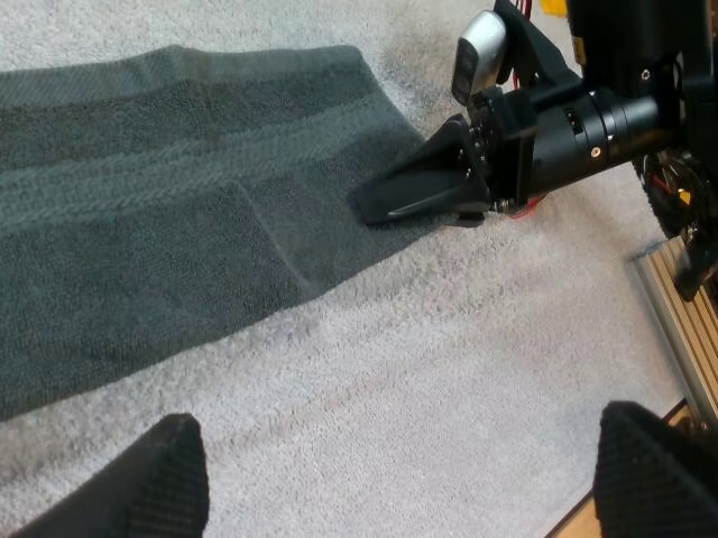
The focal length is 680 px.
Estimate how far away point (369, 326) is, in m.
0.378
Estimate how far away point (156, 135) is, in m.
0.332
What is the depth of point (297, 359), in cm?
34.3
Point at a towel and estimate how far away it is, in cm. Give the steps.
Position in the image: (169, 258)
Edges: (131, 58), (230, 333)
Size in pixels = sqrt((230 - 131)^2 + (333 - 58)^2) = 292 px
Real size: about 14.4 cm
Distance from the camera = focal length * real size / size in pixels = 680 * 14.4 / 292 = 33.5 cm
